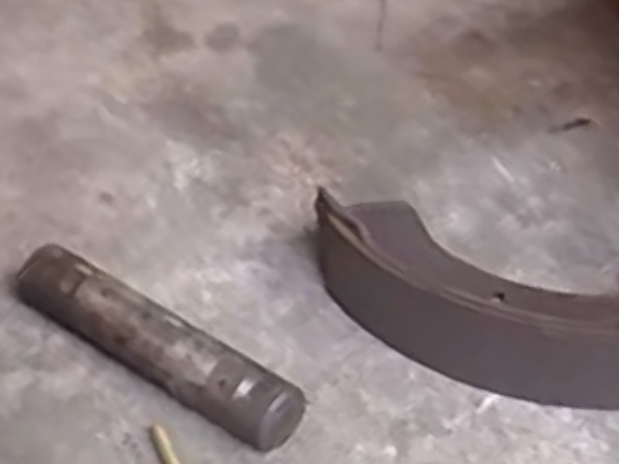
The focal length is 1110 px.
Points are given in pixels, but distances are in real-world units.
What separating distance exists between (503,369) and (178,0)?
1.069 ft

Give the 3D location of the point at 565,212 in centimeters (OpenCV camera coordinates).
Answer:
(11.3, -0.8, 48.7)

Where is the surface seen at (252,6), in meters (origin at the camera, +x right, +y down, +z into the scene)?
(-0.031, -0.125, 0.623)

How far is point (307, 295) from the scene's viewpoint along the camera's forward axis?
446mm

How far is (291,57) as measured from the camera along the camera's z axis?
1.923 feet

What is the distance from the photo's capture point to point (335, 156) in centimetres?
51.7

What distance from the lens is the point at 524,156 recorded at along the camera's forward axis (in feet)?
1.725

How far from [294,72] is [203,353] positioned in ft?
0.736

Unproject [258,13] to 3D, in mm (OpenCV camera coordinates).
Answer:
(-28, -121, 619)

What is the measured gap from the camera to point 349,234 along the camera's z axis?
1.351ft

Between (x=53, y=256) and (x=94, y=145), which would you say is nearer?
(x=53, y=256)

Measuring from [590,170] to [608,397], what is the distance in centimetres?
15.0

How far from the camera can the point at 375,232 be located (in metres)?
0.420

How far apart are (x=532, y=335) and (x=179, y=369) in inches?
4.91

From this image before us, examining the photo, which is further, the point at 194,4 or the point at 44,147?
the point at 194,4

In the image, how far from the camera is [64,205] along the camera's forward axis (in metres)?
0.495

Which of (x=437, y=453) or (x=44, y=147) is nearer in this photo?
(x=437, y=453)

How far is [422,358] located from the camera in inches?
16.41

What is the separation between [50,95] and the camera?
56.0 cm

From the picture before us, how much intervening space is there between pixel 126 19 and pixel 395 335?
285 mm

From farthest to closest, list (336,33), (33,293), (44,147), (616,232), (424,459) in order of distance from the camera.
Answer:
(336,33) > (44,147) > (616,232) > (33,293) > (424,459)

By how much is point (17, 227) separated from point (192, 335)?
0.410 ft

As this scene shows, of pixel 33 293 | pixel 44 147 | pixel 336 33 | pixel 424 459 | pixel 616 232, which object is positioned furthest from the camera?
pixel 336 33
